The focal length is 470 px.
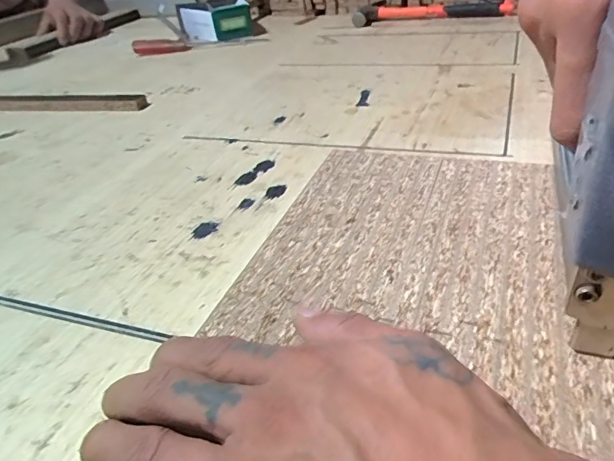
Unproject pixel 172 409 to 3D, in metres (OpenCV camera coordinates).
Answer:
(-0.045, 0.060, 0.161)

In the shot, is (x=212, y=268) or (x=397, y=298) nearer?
(x=397, y=298)

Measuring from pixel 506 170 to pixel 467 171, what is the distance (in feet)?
0.08

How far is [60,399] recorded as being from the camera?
230 millimetres

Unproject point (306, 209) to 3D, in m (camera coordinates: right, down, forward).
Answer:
(0.000, -0.014, 0.303)

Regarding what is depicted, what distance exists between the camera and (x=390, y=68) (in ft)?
1.91

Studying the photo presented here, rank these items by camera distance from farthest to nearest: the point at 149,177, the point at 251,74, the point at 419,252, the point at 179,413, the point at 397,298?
the point at 251,74
the point at 149,177
the point at 419,252
the point at 397,298
the point at 179,413

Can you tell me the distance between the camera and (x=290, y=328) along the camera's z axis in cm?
22.1

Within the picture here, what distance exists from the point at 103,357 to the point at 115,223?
13.4 cm

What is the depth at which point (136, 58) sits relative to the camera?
0.78 metres

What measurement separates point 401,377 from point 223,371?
0.07 m

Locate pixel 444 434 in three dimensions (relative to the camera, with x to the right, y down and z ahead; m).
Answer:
(0.038, 0.056, 0.126)

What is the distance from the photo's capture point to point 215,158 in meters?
0.43

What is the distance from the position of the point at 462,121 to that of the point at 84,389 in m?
0.37

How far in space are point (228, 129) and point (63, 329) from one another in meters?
0.27

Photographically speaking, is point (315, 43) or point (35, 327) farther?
point (315, 43)

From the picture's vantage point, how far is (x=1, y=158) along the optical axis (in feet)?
1.58

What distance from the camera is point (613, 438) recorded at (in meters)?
0.16

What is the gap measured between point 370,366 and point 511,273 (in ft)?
0.38

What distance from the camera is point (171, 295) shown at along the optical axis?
0.926 feet

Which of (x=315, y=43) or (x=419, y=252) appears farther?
(x=315, y=43)

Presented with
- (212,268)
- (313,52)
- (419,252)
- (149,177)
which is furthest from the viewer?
(313,52)

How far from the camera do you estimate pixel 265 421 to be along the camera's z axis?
0.481ft
